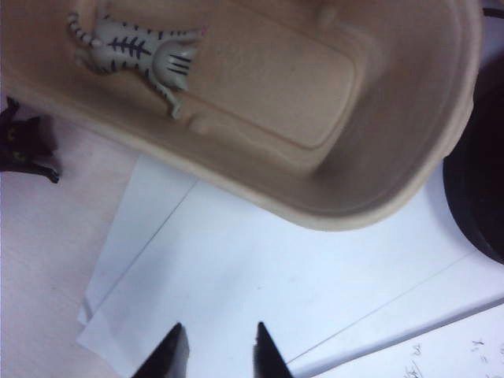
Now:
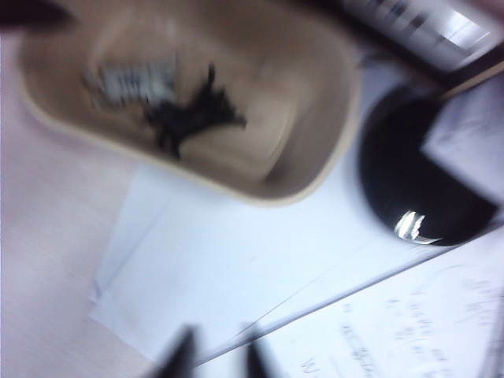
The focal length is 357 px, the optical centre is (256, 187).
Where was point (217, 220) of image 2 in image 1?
[245, 228]
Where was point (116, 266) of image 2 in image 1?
[112, 281]
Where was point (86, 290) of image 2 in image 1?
[74, 309]
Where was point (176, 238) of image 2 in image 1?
[190, 248]
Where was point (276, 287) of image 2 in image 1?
[319, 320]
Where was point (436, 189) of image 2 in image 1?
out of view
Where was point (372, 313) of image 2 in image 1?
[447, 359]
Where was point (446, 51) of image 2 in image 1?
out of view
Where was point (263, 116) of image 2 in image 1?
[314, 85]
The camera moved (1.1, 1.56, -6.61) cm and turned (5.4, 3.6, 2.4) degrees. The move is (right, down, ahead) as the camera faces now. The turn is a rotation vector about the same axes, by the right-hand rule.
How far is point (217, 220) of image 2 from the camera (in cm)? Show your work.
Match in image 1: (245, 228)
Lens distortion: small
With the camera's turn undone = (245, 228) rotated by (-5.4, -3.6, -2.4) degrees = (225, 264)
Parallax in y = 264 - 220 = 44 px
Pixels from centre = 264 - 187 = 77 px
Depth = (focal length * move down - pixels from centre * move ahead) / parallax = (357 * 1.56 - 77 * (-6.61)) / 44 = (556.92 - (-508.97)) / 44 = 1065.89 / 44 = 24.2 cm
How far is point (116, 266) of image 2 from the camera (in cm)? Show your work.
Match in image 1: (112, 281)
Lens distortion: small
With the camera's turn undone = (112, 281) rotated by (-5.4, -3.6, -2.4) degrees = (85, 328)
Parallax in y = 328 - 266 = 62 px
Pixels from centre = 328 - 187 = 141 px
Depth = (focal length * move down - pixels from centre * move ahead) / parallax = (357 * 1.56 - 141 * (-6.61)) / 62 = (556.92 - (-932.01)) / 62 = 1488.93 / 62 = 24.0 cm
